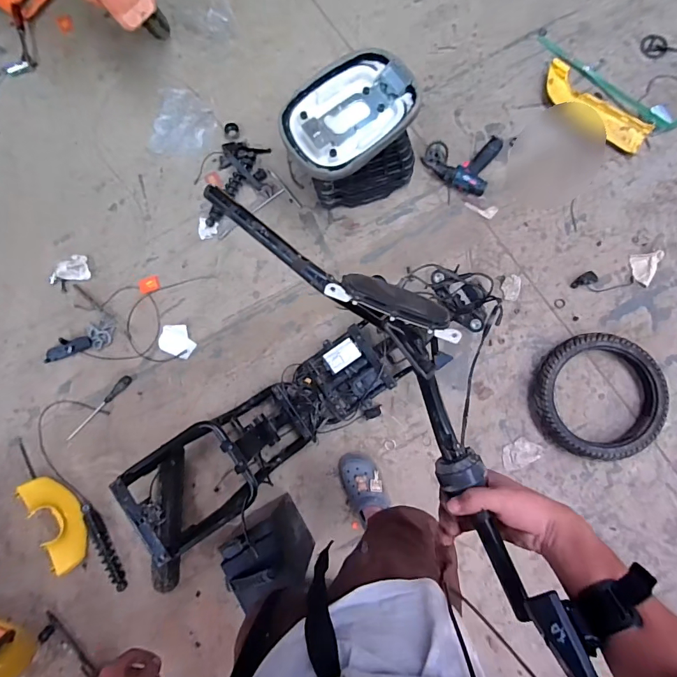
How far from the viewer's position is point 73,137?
1.414 metres

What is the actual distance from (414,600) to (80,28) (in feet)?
6.651

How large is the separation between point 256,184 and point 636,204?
1263 millimetres

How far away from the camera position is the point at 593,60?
132.5 cm

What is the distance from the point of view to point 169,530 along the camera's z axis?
92.2cm

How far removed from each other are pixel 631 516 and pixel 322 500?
3.072 feet

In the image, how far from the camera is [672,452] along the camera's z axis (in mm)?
1202

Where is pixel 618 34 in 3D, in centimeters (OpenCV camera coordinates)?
(94.6, -103.0, 133.1)

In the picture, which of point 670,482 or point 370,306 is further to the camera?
point 670,482

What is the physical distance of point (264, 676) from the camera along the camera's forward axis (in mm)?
442

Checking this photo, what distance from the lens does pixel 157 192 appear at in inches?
54.95

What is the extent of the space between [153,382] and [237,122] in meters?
0.944

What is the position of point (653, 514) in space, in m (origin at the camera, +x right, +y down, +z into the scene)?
(0.947, 0.529, 1.185)

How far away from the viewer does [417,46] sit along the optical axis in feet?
4.489

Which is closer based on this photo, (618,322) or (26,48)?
(618,322)

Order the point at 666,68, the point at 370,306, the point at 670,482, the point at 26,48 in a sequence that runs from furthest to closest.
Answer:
the point at 26,48
the point at 666,68
the point at 670,482
the point at 370,306

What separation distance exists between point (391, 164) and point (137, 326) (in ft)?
3.223

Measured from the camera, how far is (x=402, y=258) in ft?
4.281

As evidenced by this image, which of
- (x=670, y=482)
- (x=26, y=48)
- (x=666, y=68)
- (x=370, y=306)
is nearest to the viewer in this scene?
(x=370, y=306)

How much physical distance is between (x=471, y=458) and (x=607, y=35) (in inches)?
65.49

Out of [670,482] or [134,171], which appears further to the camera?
[134,171]

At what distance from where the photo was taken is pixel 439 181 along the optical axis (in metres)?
1.323

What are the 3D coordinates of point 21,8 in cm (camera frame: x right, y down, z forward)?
(-116.2, -121.1, 144.5)
